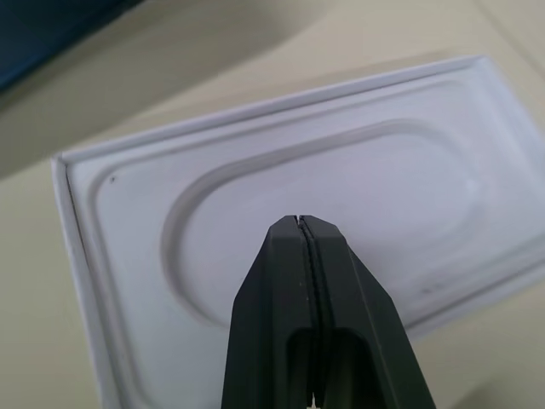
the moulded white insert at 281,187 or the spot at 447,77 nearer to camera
the moulded white insert at 281,187

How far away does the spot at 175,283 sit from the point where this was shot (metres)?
0.10 metres

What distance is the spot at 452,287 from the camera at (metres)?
0.11 metres

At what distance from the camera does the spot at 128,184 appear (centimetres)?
11 centimetres

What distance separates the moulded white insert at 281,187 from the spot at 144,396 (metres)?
0.08 metres

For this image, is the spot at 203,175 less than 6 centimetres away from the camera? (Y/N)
N

